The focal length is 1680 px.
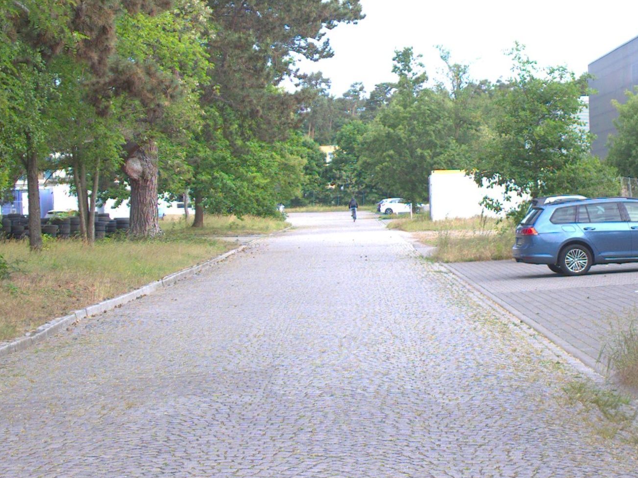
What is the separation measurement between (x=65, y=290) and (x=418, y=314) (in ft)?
22.1

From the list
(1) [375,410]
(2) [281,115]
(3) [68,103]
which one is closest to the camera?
(1) [375,410]

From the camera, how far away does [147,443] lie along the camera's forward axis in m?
10.7

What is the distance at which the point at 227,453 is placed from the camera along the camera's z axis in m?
10.2

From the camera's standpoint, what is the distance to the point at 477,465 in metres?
9.70

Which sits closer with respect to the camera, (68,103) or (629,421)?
(629,421)

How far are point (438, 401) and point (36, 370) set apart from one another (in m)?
5.33

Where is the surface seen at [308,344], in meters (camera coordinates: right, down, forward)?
(-0.11, 1.13, 18.04)

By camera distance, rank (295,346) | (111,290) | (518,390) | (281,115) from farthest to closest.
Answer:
(281,115), (111,290), (295,346), (518,390)

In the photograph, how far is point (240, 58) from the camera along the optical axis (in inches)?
1922

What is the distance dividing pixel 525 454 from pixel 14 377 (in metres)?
7.23

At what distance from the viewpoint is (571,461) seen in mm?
9730

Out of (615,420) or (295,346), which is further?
(295,346)

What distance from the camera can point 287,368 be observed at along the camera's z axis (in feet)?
50.5

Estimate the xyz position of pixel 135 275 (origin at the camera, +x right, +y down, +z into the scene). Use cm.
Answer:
(-348, 69, 3193)

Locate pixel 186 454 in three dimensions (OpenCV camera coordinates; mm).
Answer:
(-793, 1287, 10092)

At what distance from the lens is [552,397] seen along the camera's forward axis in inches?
514

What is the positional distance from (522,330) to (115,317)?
6.42m

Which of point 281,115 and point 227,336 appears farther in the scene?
point 281,115

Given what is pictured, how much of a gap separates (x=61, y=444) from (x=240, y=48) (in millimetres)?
37646

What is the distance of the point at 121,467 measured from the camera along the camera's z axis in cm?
983

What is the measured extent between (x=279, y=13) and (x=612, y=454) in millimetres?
38772

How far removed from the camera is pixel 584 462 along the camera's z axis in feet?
32.1
